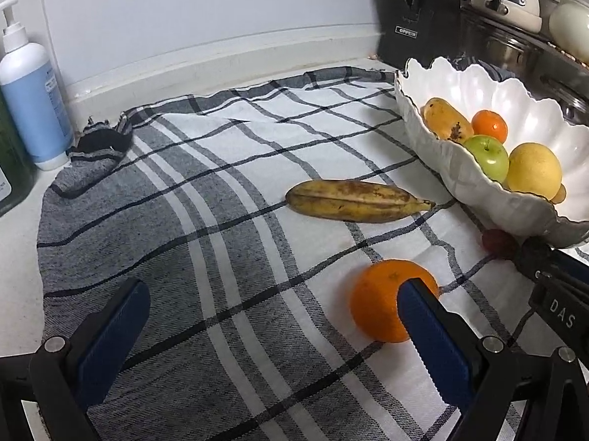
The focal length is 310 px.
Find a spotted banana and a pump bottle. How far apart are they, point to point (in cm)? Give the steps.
Spotted banana: at (356, 199), depth: about 20.1 cm
Pump bottle: at (28, 95), depth: about 20.7 cm
Difference across the image: about 30.2 cm
Depth difference = 20.7 - 20.1 = 0.6 cm
Straight-line distance = sqrt(difference across the image^2 + depth difference^2) = sqrt(30.2^2 + 0.6^2) = 30.2 cm
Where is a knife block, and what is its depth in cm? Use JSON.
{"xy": [422, 7], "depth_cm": 37.9}
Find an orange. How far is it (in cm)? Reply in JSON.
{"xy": [376, 303], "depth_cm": 13.3}
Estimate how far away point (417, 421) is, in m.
0.111
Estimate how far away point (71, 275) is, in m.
0.172
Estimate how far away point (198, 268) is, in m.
0.186
